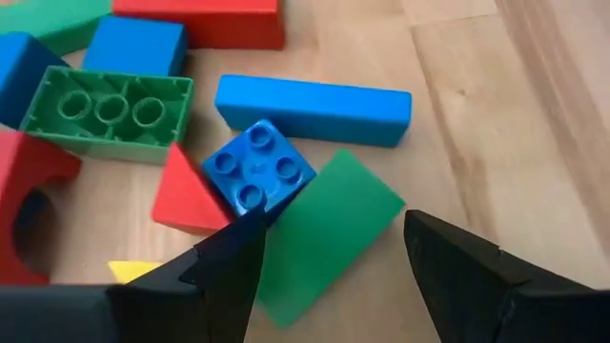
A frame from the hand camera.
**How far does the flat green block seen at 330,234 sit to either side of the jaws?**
Left by 0.002 m.

